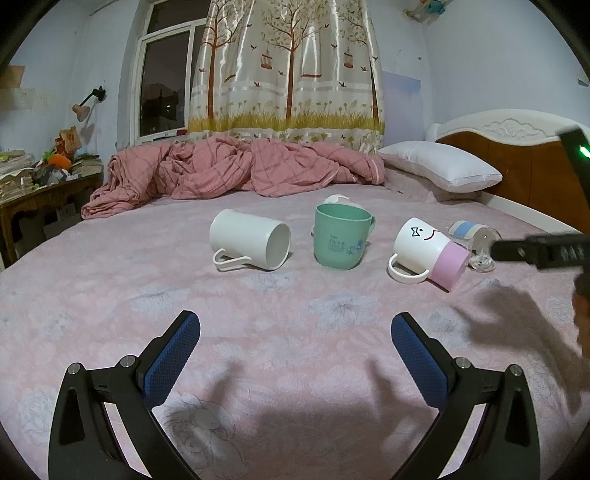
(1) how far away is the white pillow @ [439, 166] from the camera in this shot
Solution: 76 centimetres.
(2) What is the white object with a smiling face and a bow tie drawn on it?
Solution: It is a mug lying tipped on the bed.
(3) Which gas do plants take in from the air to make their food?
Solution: Carbon dioxide
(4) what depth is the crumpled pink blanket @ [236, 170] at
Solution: 96 centimetres.
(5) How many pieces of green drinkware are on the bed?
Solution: There is one green mug on the bed.
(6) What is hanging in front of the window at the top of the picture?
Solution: A curtain with trees on it
